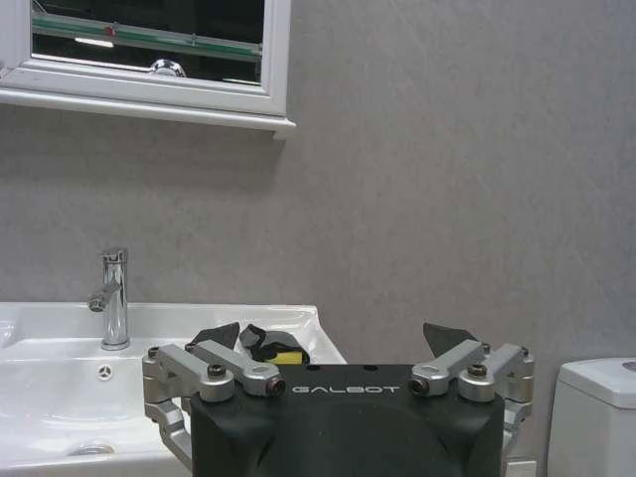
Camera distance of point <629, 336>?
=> 42.4 in
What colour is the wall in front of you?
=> Grey
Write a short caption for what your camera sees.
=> A robot gripper facing a bathroom wall
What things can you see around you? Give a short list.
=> Sink, faucet, mirrored cabinet, part of a toilet, black and yellow item
